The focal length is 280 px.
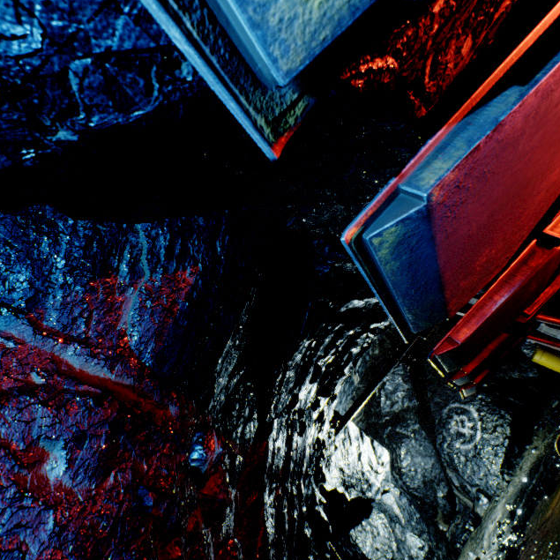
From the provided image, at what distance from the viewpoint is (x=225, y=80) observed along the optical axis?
0.54 meters

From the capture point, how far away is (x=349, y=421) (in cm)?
801

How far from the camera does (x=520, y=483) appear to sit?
8.49 metres

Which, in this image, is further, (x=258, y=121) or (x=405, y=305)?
(x=405, y=305)

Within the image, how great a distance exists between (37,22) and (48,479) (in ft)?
5.06

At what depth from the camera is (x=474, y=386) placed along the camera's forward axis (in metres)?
7.04

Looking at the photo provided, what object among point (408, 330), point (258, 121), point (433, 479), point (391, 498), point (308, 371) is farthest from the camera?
point (433, 479)

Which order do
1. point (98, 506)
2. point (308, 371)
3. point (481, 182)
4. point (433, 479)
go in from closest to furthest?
point (98, 506) < point (481, 182) < point (308, 371) < point (433, 479)

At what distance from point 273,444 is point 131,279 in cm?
267

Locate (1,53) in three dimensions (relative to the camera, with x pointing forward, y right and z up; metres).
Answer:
(0.55, -0.54, 0.44)

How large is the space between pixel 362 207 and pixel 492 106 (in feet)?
4.10

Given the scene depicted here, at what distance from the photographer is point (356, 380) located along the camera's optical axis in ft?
39.1

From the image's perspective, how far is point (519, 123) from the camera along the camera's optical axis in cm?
132

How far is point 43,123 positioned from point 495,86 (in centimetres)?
178

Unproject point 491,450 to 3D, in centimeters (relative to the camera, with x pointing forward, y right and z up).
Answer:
(1120, 839, -675)

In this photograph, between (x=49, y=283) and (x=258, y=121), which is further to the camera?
(x=49, y=283)

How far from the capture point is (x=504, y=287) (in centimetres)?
337

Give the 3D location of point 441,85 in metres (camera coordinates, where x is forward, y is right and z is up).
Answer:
(1.28, 0.73, 0.88)

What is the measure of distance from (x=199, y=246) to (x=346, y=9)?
4.75 ft

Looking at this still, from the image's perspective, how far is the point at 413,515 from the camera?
11010 mm

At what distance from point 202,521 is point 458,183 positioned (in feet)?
7.80

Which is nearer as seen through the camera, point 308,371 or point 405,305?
point 405,305

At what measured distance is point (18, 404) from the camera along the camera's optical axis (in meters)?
1.16
